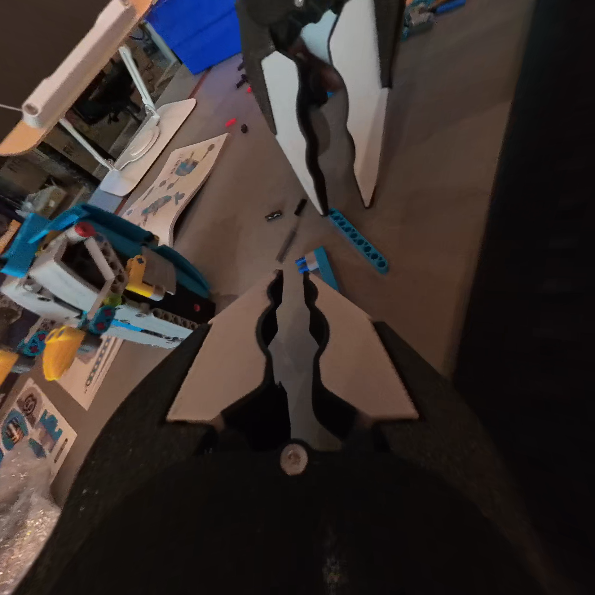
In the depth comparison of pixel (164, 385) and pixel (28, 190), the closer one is pixel (164, 385).
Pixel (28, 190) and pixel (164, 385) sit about 4.383 meters from each other.
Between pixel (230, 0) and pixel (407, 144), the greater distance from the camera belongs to pixel (230, 0).
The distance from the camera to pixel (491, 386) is 0.102 meters.
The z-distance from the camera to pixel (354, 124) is 0.149 meters.
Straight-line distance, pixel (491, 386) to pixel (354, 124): 0.154 meters.
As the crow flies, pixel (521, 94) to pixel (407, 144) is 0.068 meters.
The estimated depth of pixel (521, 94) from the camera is 0.155 meters.
